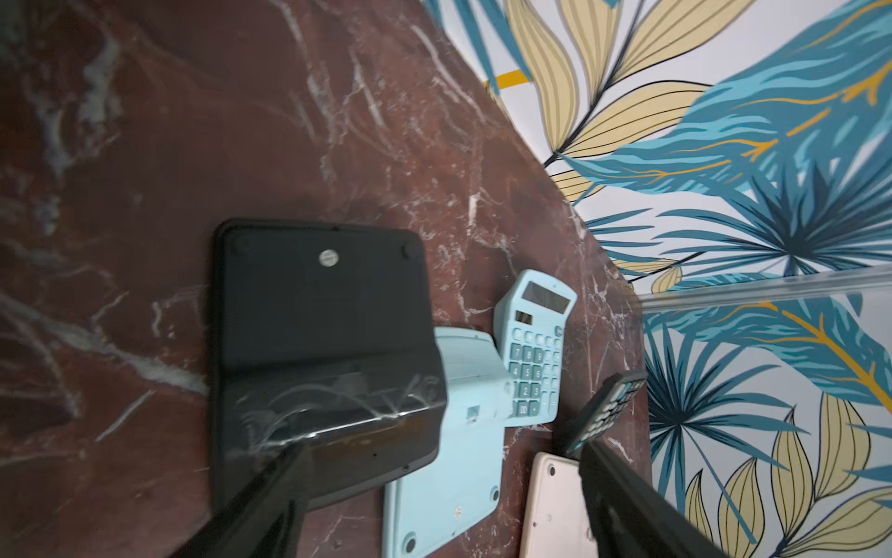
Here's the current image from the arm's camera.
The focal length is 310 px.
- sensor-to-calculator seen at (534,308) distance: 33.8 cm.
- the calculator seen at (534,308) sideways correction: 9.7 cm to the right.
